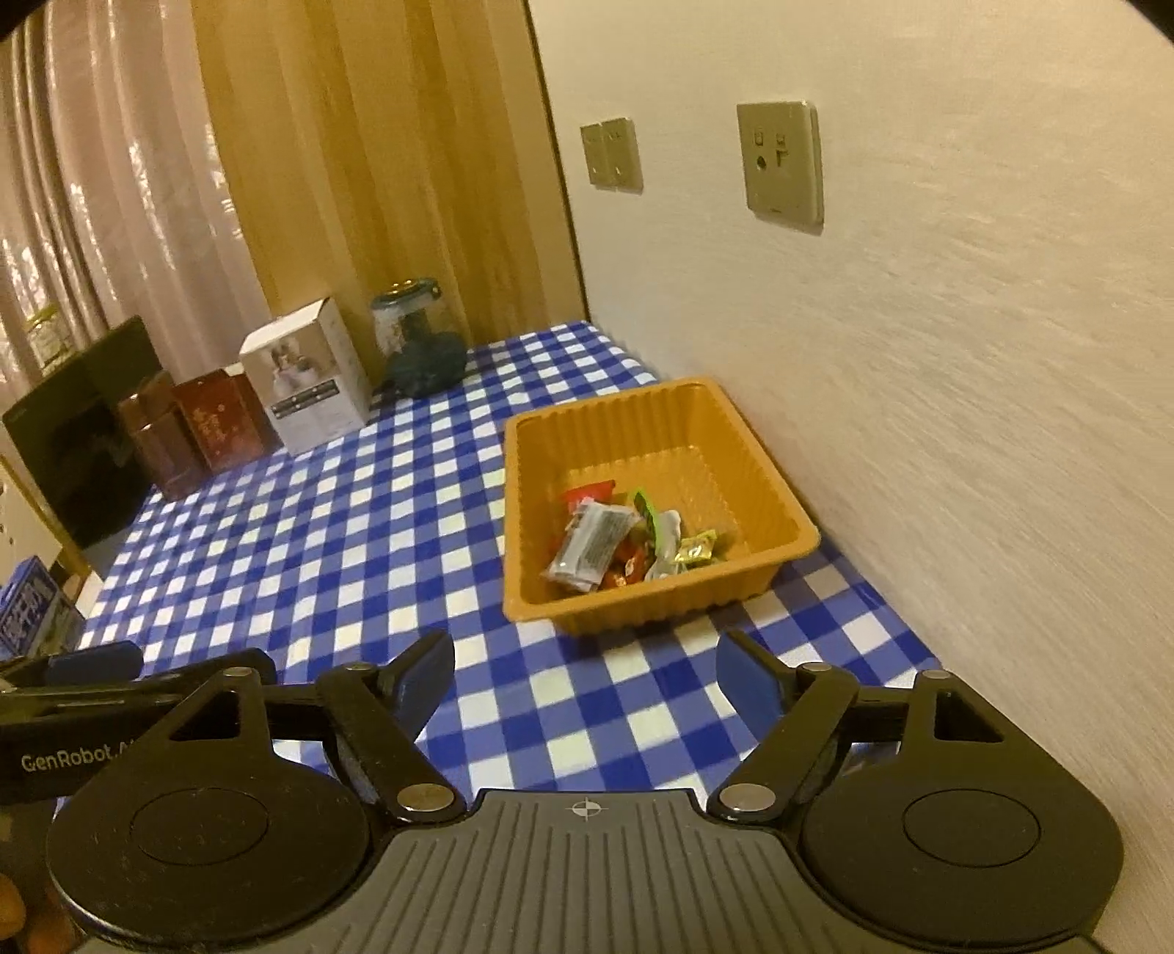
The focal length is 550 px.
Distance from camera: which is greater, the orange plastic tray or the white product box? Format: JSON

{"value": "white product box"}

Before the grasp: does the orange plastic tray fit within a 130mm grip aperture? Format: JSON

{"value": false}

